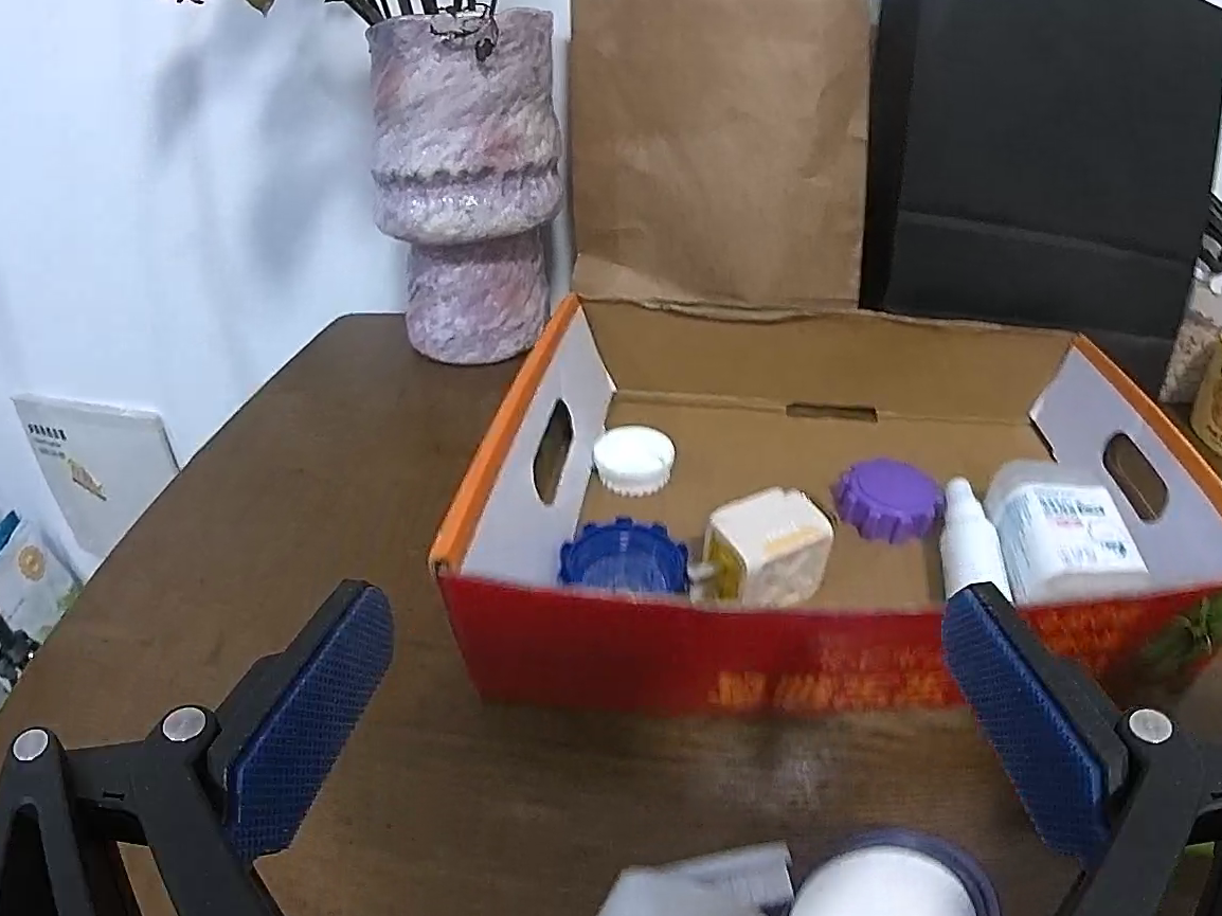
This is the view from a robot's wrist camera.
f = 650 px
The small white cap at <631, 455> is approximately 4 cm in width.
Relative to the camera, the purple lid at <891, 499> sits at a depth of 30 cm.
